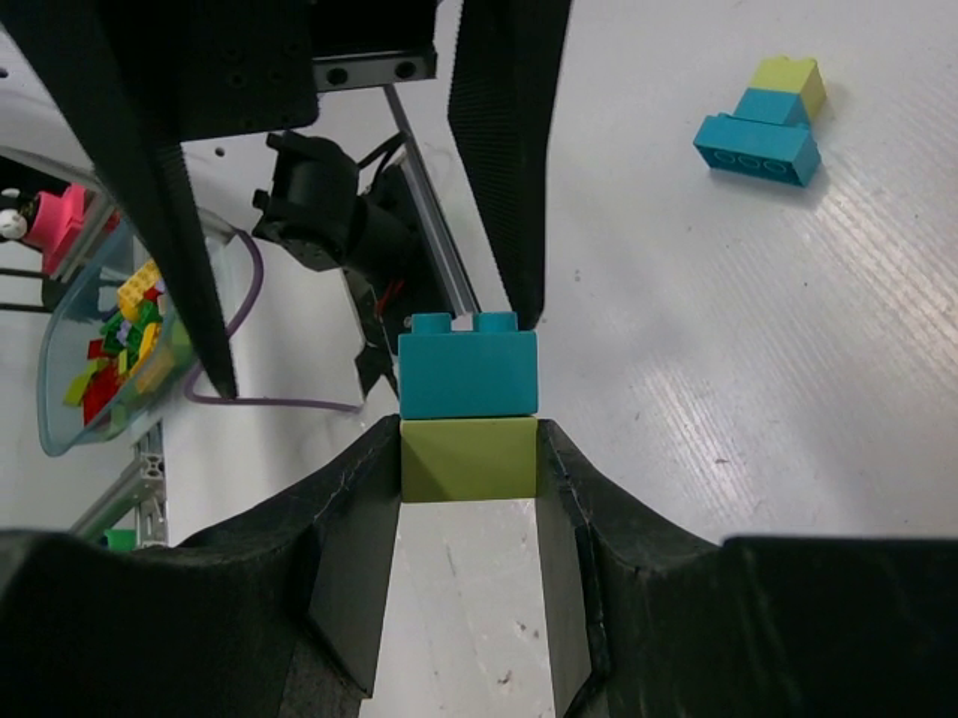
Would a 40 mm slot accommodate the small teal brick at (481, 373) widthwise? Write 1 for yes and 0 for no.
1

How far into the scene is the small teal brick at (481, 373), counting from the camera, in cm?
approx. 13.4 cm

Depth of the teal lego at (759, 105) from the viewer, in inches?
approx. 13.2 in

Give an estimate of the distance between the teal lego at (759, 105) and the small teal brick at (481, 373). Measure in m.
approx. 0.294 m

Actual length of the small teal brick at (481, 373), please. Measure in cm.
approx. 3.1 cm

